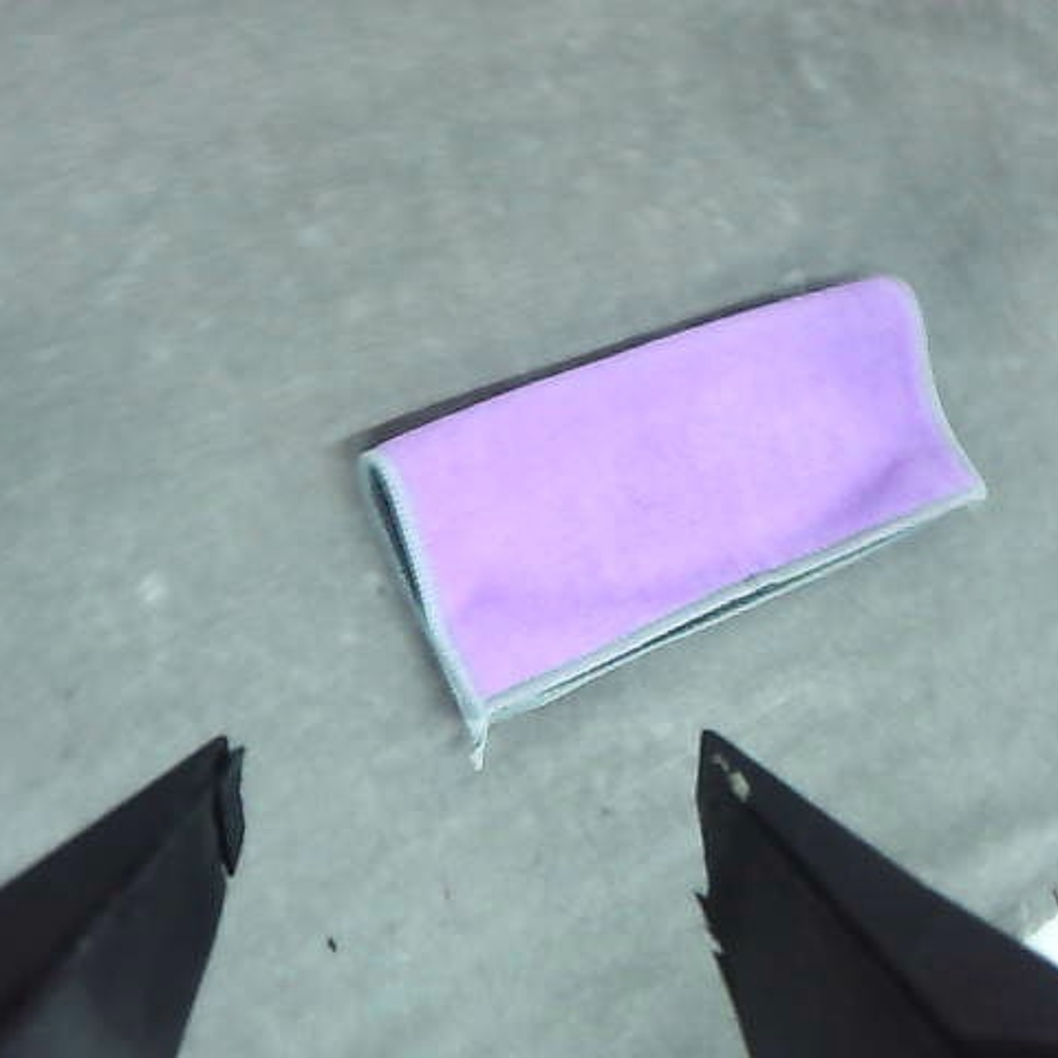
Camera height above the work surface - 365 mm.
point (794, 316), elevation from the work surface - 15 mm.
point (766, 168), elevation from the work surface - 0 mm.
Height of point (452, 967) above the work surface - 0 mm.
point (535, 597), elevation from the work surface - 15 mm.
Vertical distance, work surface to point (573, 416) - 16 mm.
